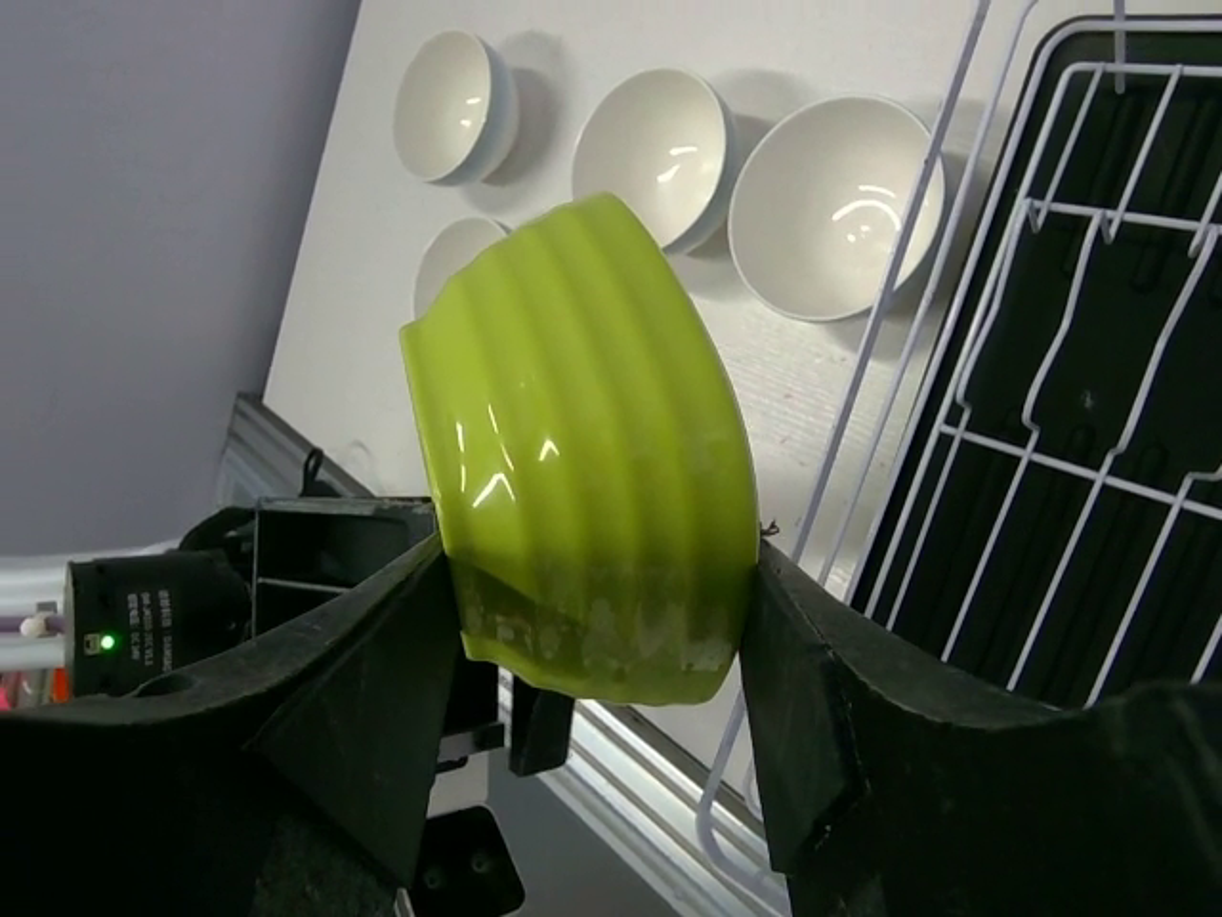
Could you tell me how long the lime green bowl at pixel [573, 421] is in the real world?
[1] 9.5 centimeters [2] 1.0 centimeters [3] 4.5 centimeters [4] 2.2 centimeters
[1] 9.5 centimeters

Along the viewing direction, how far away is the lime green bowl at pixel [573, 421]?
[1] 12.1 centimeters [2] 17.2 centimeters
[1] 12.1 centimeters

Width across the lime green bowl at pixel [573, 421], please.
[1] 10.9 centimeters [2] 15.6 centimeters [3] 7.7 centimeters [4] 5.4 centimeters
[4] 5.4 centimeters

